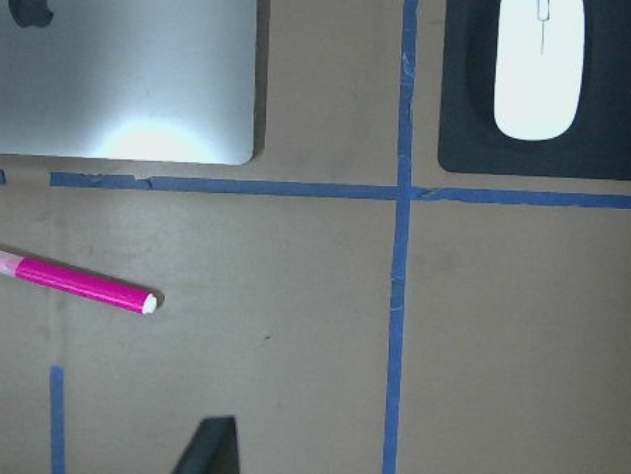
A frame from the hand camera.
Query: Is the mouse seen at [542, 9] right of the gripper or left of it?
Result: It's right for the mouse seen at [542, 9].
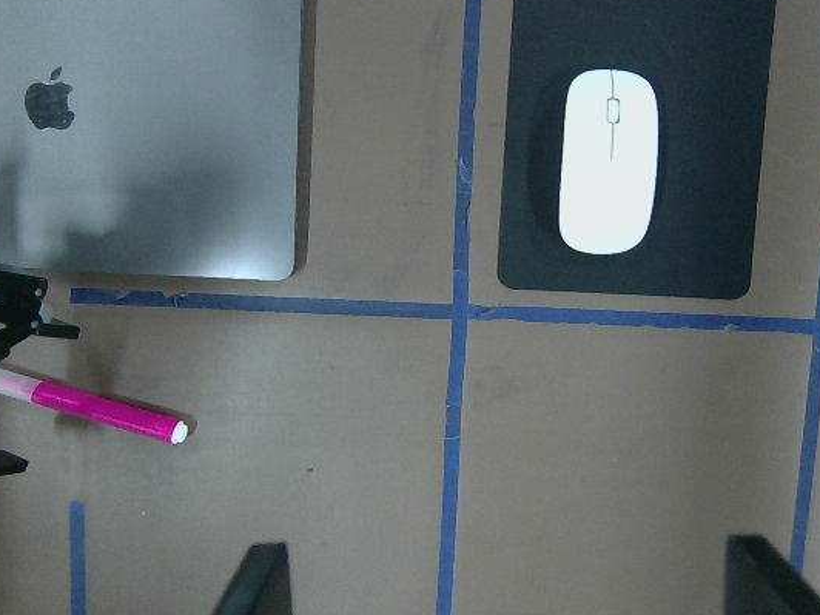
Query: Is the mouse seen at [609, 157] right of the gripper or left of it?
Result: It's right for the mouse seen at [609, 157].
